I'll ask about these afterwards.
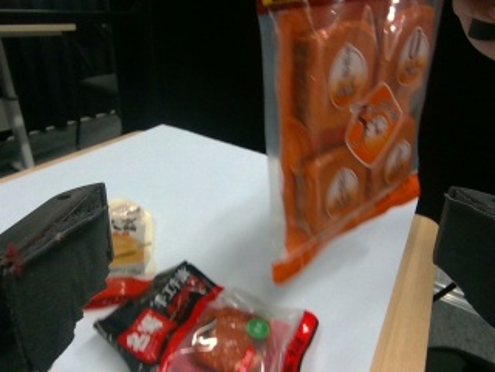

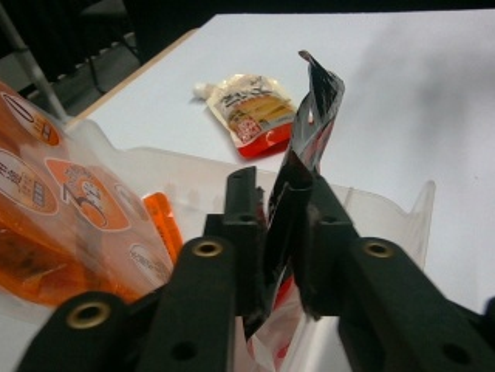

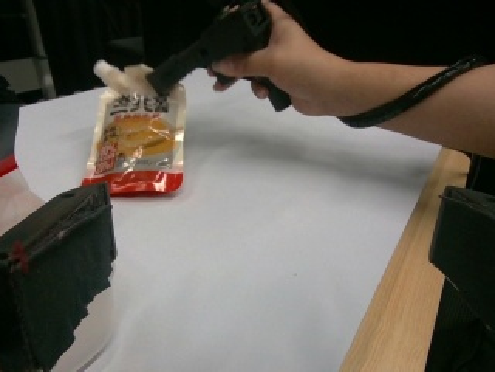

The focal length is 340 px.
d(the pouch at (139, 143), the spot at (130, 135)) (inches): 0.6
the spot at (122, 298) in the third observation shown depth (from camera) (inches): 8.3
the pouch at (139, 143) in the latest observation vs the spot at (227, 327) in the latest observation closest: spot at (227, 327) in the latest observation
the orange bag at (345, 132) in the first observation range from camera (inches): 8.9
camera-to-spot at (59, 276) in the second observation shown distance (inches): 4.9
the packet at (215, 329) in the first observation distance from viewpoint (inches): 10.0
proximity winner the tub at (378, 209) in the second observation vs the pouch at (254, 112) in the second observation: tub
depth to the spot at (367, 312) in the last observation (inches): 8.7
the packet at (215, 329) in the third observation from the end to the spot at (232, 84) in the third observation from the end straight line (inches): 46.9
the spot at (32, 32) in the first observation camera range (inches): 45.1
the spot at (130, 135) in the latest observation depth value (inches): 13.3
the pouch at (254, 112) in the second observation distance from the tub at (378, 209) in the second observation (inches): 7.6
